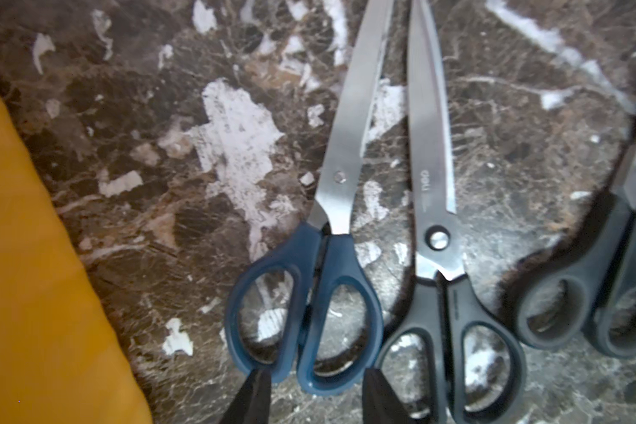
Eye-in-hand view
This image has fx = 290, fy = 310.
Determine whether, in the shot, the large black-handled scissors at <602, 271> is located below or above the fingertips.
Above.
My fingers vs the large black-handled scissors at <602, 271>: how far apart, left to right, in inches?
5 in to the right.
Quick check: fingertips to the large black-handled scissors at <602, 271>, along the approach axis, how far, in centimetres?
3 cm.
